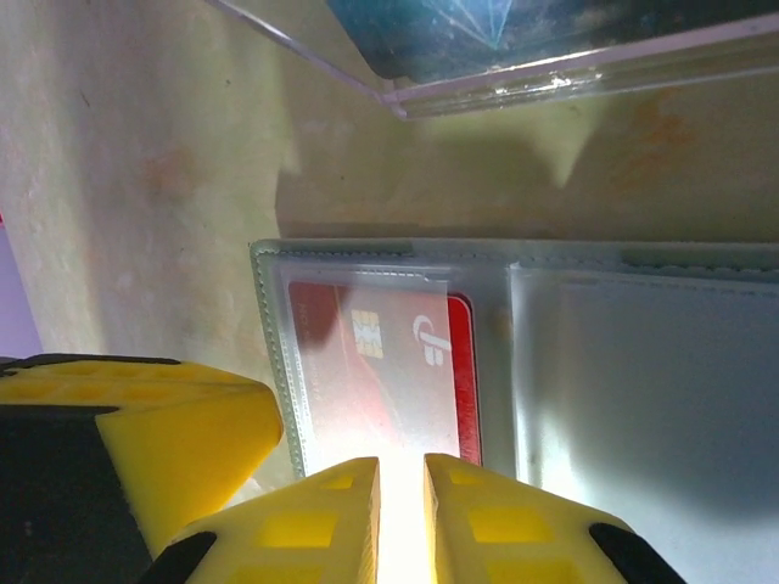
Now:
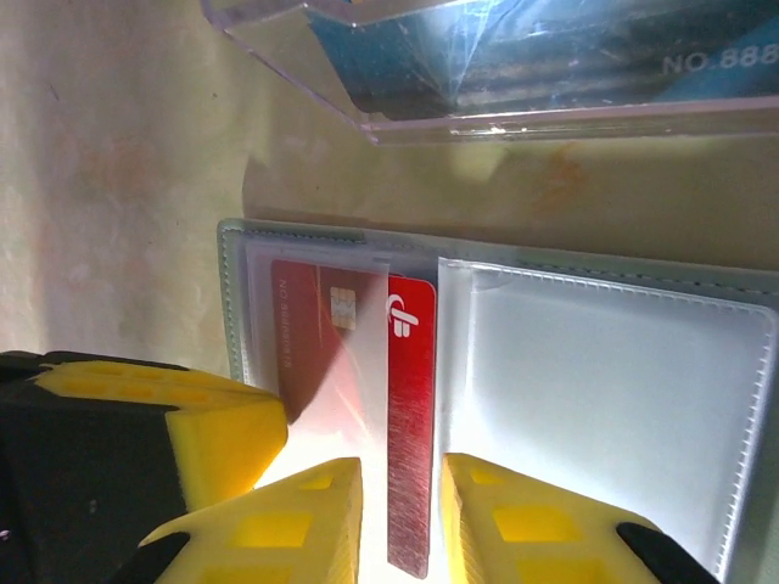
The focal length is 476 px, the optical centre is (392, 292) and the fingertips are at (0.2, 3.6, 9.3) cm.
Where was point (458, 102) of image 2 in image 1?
[504, 47]
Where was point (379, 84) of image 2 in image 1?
[398, 37]
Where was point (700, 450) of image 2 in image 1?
out of view
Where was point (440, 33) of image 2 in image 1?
out of view
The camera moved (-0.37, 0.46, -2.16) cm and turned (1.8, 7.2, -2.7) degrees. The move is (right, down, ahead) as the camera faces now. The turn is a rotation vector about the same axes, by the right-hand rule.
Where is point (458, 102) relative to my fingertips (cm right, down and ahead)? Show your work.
In image 1: (504, 47)
Lens distortion: small
Without the rotation = (504, 47) rotated by (-1.8, -7.2, 2.7) degrees = (452, 75)
Parallax in y = 75 - 102 = -27 px
Pixels from centre = 75 - 292 = -217 px
Depth = (focal length × move down - pixels from centre × move ahead) / parallax = (476 × 0.46 - (-217) × (-2.16)) / (-27) = (218.96 - 468.72) / (-27) = -249.76 / (-27) = 9.3 cm
Right of the camera = (x - centre x) × depth / focal length = (458 - 392) × 9.3 / 476 = 1.3 cm
Down from the camera = (y - centre y) × depth / focal length = (102 - 292) × 9.3 / 476 = -3.7 cm
Offset = (right, down, depth) - fingertips = (1.3, -3.7, 9.3) - (0.2, 3.6, 9.3) = (1.1, -7.3, 0.0) cm
Between the fingers? no
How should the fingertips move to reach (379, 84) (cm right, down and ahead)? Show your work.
In image 1: (398, 37)
Lens distortion: small
Without the rotation = (398, 37) rotated by (-1.8, -7.2, 2.7) degrees = (350, 54)
Parallax in y = 54 - 84 = -30 px
Pixels from centre = 54 - 292 = -238 px
Depth = (focal length × move down - pixels from centre × move ahead) / parallax = (476 × 0.46 - (-238) × (-2.16)) / (-30) = (218.96 - 514.08) / (-30) = -295.12 / (-30) = 9.8 cm
Right of the camera = (x - centre x) × depth / focal length = (379 - 392) × 9.8 / 476 = -0.3 cm
Down from the camera = (y - centre y) × depth / focal length = (84 - 292) × 9.8 / 476 = -4.3 cm
Offset = (right, down, depth) - fingertips = (-0.3, -4.3, 9.8) - (0.2, 3.6, 9.3) = (-0.5, -7.9, 0.5) cm
Between the fingers? no
